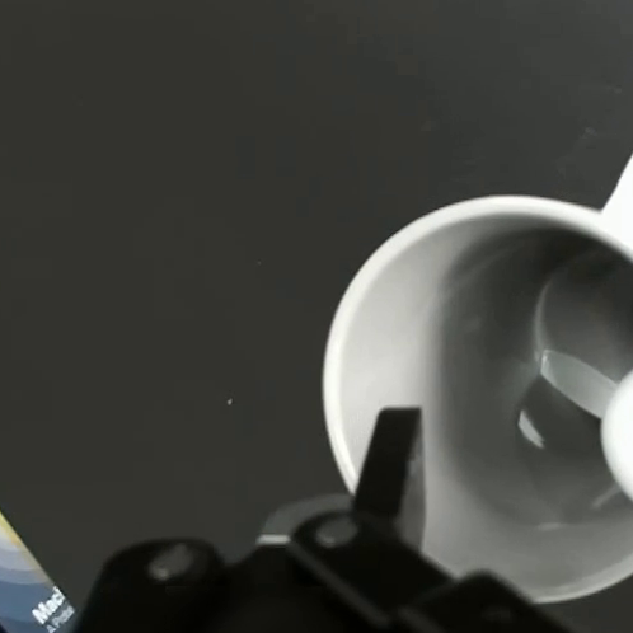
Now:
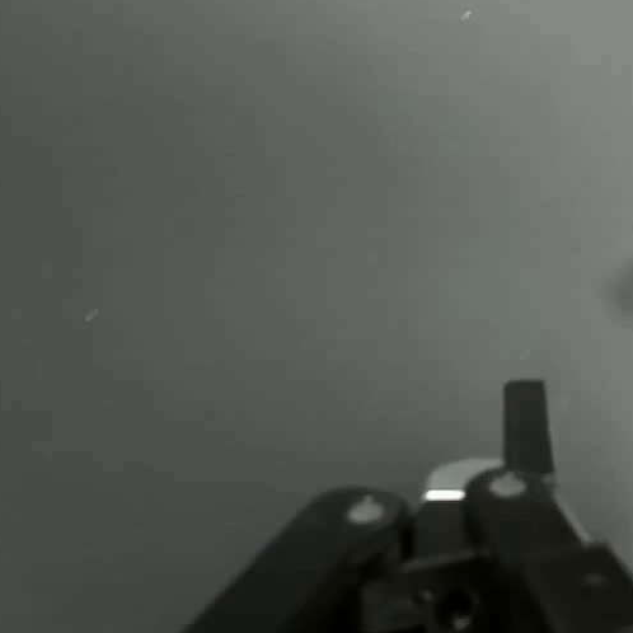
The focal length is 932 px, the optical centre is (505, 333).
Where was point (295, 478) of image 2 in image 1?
[240, 85]
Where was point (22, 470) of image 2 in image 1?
[65, 120]
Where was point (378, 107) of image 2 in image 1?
out of view
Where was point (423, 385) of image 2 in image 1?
out of view
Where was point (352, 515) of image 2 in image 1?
on the gripper
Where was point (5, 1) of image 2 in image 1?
out of view
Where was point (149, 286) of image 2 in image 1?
out of view
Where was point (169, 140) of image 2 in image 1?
out of view
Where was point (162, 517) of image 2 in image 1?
[158, 138]
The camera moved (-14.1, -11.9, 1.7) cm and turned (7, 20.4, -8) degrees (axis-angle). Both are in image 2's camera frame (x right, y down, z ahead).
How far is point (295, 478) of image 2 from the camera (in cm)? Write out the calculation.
Same point in image 1: (240, 85)
Lens distortion: small
With the camera's turn undone = (240, 85) rotated by (-7, -20.4, 8) degrees = (-124, 107)
Disparity in x = -124 − 295 = -419 px
Pixels from centre = -124 − 505 = -629 px
Depth = (focal length × move right − pixels from centre × move ahead) / disparity = (932 × (-14.1) − (-629) × 1.7) / (-419) = (-13141.2 − (-1069.3)) / (-419) = -12071.9 / (-419) = 28.8 cm
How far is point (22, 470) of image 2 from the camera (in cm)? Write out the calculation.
Same point in image 1: (65, 120)
Lens distortion: small
With the camera's turn undone = (65, 120) rotated by (-7, -20.4, 8) degrees = (-385, 96)
Disparity in x = -385 − 22 = -407 px
Pixels from centre = -385 − 505 = -890 px
Depth = (focal length × move right − pixels from centre × move ahead) / disparity = (932 × (-14.1) − (-890) × 1.7) / (-407) = (-13141.2 − (-1513)) / (-407) = -11628.2 / (-407) = 28.6 cm
